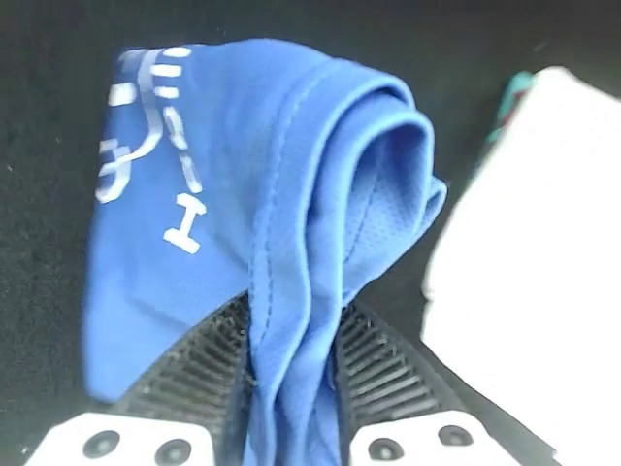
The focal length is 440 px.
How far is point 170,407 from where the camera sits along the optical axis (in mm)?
84

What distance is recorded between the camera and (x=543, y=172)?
0.204m

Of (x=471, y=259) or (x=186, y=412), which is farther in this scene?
(x=471, y=259)

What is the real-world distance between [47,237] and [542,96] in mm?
256

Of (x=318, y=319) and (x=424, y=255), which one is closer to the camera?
(x=318, y=319)

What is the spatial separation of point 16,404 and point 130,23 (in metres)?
0.215

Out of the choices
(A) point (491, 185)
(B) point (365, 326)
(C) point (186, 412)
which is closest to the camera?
(C) point (186, 412)

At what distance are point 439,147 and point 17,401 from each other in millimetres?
270

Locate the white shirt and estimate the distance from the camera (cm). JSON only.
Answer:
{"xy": [523, 263], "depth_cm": 20.6}

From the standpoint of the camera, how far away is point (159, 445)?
0.074m

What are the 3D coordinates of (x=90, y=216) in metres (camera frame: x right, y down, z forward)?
(-0.113, -0.005, 0.233)

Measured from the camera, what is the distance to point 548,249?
206 millimetres

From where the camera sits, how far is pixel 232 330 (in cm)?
10.7

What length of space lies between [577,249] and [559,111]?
2.54 inches

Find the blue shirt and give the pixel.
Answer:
(263,175)

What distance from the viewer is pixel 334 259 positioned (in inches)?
3.94

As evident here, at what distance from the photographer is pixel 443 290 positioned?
20.5 cm

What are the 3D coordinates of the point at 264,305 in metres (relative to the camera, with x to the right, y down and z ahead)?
(-0.010, 0.019, 0.107)

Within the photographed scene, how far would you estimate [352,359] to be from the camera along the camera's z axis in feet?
0.318
